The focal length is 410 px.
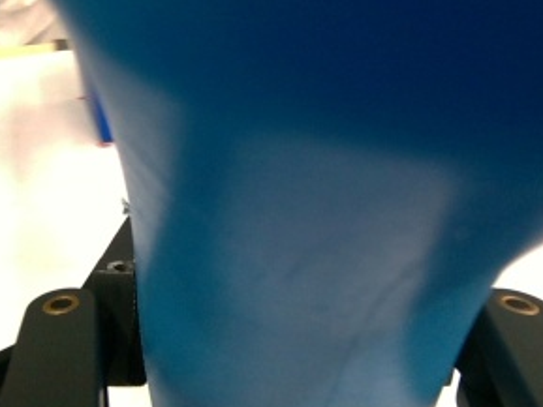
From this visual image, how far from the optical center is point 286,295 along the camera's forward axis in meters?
0.06

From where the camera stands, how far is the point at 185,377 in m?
0.07

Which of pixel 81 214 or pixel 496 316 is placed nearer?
pixel 496 316

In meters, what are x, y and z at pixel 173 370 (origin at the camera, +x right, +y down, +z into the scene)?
(-0.017, 0.030, 0.070)

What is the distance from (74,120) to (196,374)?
394 millimetres

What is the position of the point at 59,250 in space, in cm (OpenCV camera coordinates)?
(-15.2, 3.4, 27.6)

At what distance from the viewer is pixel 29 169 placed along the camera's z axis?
33.1cm

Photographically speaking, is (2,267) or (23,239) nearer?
(2,267)

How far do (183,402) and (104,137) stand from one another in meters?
0.34

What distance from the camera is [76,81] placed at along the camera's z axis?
0.45m

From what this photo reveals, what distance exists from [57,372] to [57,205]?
11.37 inches

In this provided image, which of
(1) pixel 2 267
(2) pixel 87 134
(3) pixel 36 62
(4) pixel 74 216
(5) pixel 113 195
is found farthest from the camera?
(3) pixel 36 62

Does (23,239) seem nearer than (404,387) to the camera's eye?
No

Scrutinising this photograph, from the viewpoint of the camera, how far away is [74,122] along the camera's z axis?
39.2 centimetres

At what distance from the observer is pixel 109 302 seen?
7.8cm

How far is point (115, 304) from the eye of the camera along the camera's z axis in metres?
0.08

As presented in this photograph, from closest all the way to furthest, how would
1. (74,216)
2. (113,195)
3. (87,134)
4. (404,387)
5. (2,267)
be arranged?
(404,387) < (2,267) < (74,216) < (113,195) < (87,134)

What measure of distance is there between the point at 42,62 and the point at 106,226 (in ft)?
1.00

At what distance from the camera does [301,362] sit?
0.06 m

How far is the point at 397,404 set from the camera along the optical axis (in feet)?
0.24

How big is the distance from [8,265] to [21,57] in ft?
1.13

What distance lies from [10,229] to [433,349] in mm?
306

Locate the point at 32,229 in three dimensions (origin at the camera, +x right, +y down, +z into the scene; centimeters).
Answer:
(-17.8, 2.0, 28.5)
